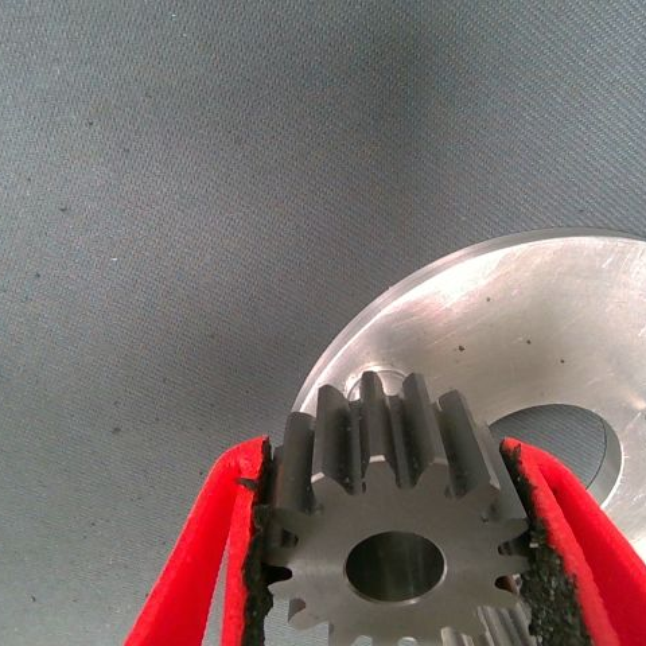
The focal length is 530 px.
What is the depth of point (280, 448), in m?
0.088
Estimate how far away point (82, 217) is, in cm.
11.5
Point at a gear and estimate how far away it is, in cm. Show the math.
Pixel: (400, 512)
Opposite edges: (273, 509), (522, 509)
Span in pixels = 522 - 273 = 249 px
True span ≈ 3.6 cm
Distance = focal length * true span / span in pixels = 530 * 3.6 / 249 = 7.7 cm
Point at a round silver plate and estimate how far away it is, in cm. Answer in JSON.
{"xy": [586, 316], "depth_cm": 13.3}
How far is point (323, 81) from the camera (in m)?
0.110
